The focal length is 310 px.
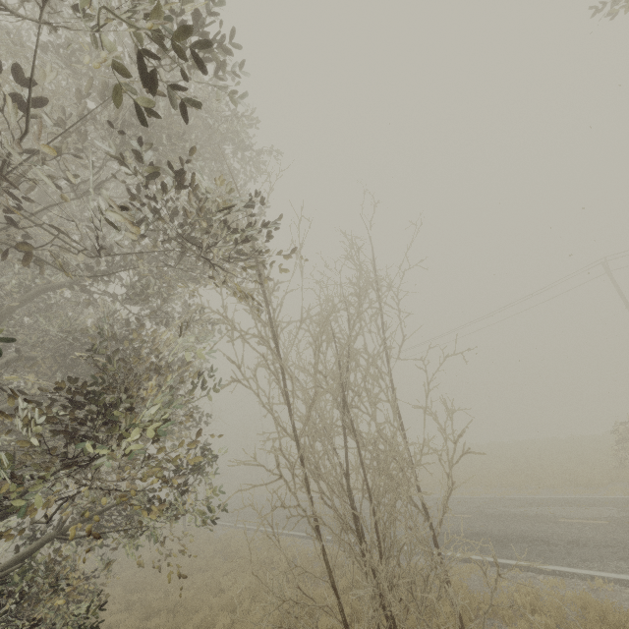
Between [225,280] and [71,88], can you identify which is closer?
[225,280]

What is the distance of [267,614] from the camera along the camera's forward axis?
4629 mm

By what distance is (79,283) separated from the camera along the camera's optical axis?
7859 mm

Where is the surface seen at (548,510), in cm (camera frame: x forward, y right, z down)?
(1337, 996, 833)

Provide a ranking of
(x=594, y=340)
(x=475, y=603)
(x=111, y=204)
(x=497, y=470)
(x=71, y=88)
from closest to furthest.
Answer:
(x=111, y=204) < (x=71, y=88) < (x=475, y=603) < (x=497, y=470) < (x=594, y=340)

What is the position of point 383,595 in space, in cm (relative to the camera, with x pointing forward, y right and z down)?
(638, 140, 569)

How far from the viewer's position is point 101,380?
5473 millimetres

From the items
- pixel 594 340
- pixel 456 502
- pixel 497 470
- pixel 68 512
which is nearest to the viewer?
pixel 68 512

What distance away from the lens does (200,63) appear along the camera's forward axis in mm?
2496

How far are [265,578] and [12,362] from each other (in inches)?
469

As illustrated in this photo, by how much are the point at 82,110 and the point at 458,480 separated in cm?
2646

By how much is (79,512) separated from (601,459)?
26.6 metres

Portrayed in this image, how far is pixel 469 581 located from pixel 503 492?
9.35 m

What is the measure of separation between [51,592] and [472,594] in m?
10.3

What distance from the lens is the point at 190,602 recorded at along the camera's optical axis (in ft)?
37.0

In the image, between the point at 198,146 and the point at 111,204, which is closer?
the point at 111,204

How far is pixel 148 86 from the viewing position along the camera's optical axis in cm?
248

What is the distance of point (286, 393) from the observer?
6770 millimetres

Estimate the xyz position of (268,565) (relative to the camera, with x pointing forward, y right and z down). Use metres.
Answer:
(14.17, -2.06, 11.32)

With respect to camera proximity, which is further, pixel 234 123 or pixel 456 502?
pixel 456 502

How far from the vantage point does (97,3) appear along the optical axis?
2.97 metres
